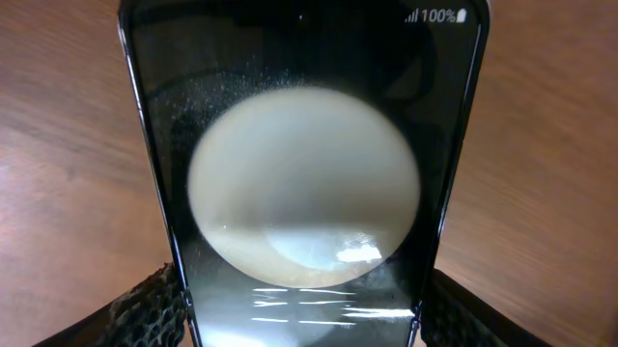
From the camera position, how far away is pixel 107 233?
22.0cm

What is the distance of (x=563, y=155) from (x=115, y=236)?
1.105 ft

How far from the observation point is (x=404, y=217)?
79 mm

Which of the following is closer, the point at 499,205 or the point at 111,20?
the point at 111,20

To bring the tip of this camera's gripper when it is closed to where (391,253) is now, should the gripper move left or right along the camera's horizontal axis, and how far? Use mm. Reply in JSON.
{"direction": "right", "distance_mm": 23}

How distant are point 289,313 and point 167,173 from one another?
5.5cm

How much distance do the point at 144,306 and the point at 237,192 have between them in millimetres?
33

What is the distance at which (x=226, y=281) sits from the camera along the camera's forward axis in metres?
0.090

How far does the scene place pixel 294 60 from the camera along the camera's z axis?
65mm

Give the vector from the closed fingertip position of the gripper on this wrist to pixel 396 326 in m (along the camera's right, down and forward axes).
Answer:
(0.028, 0.014, 0.002)

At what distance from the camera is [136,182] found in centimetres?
21.2

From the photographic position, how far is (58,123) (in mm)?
197

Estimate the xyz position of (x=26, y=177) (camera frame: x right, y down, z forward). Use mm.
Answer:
(-186, 3, 204)

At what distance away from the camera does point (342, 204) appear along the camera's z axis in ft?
0.257

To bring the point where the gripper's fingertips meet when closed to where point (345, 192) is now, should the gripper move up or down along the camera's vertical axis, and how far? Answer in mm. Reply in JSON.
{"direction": "up", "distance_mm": 29}

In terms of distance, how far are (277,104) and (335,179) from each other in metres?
0.022

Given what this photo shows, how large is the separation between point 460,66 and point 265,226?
0.190 feet

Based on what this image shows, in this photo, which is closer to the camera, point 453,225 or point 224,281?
point 224,281

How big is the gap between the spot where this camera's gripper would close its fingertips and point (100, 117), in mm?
181

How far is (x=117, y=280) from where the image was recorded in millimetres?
231

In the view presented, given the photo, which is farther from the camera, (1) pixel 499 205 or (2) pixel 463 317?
(1) pixel 499 205

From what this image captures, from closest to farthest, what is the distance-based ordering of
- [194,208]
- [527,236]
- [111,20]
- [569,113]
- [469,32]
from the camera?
[469,32], [194,208], [111,20], [569,113], [527,236]

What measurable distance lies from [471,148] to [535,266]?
0.126 meters

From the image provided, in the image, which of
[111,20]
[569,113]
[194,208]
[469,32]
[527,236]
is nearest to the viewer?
[469,32]

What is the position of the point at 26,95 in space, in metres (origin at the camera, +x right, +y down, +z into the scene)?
(-0.174, -0.048, 0.191)

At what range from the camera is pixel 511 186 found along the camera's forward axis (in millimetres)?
239

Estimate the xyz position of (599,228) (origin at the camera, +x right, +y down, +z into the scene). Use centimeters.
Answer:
(24.0, 4.6, 25.8)
